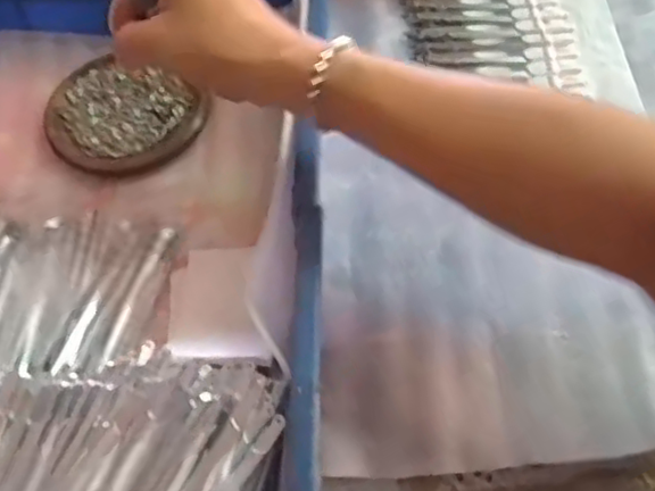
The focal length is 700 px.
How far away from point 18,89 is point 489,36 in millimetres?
369

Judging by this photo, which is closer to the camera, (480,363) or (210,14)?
(210,14)

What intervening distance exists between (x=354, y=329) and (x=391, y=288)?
3.7cm

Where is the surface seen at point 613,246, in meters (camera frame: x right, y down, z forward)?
(0.130, 0.000, 0.301)

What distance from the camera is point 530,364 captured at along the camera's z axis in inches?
16.33

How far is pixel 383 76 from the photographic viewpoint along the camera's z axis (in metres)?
0.329

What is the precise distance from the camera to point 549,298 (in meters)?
0.435

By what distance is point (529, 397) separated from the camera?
403 millimetres

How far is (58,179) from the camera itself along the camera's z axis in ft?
1.746

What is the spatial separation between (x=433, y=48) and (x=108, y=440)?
374 mm

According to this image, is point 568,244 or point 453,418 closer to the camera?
point 568,244

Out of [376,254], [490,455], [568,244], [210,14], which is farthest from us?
[376,254]

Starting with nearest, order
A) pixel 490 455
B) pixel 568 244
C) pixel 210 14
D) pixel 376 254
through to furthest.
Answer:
pixel 568 244, pixel 210 14, pixel 490 455, pixel 376 254

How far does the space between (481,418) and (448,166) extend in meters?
0.160

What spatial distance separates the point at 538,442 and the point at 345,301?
5.90 inches

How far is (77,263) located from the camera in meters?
0.472

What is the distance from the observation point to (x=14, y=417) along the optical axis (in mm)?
371

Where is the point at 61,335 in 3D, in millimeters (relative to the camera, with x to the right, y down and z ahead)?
(-155, 53, 450)

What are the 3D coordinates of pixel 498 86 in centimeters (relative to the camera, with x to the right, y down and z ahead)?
(7.9, -7.3, 30.9)

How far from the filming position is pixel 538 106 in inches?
11.71

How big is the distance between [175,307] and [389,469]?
16.9cm

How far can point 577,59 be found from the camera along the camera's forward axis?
536 mm
